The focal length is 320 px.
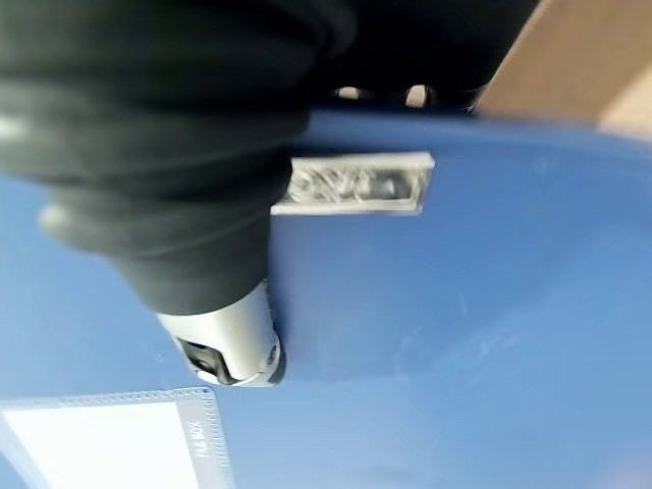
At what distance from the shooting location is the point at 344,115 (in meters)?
0.082

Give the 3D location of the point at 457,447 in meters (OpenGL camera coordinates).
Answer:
(0.071, -0.092, -0.157)

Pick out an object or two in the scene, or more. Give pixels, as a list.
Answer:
- silver digit (231, 342)
- clear label pocket (112, 442)
- dark ribbed cover (174, 152)

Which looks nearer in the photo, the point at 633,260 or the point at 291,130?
the point at 291,130

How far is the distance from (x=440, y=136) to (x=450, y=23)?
0.028 m

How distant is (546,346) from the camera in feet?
0.380

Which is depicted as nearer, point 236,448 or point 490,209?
point 490,209

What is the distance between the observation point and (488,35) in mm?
67

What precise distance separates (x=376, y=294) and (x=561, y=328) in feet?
0.219

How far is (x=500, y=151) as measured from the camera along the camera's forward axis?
8.6cm

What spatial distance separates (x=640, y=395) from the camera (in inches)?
4.93

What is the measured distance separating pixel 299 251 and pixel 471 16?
7.0 centimetres

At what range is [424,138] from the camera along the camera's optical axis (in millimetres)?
85

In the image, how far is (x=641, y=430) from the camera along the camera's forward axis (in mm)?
140

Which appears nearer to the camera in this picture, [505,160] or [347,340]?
[505,160]

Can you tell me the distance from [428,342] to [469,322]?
0.015m

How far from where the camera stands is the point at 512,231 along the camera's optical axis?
3.90 inches

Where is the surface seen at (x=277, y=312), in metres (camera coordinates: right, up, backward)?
(-0.012, -0.019, -0.112)
